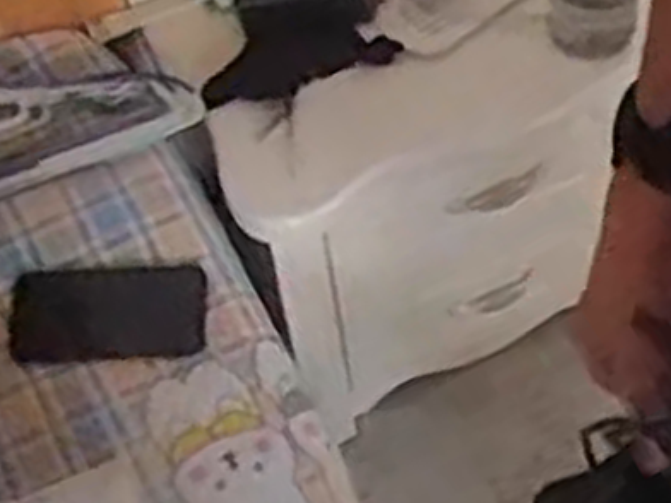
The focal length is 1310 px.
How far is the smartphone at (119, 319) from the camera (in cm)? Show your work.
Edges: (7, 319), (207, 310)
Physical span across the view ≈ 16.8 cm
Span in pixels = √((207 − 7)² + (319 − 310)²) = 200 px
Depth = focal length × physical span ÷ span in pixels = 1310 × 16.8 ÷ 200 = 110.0 cm
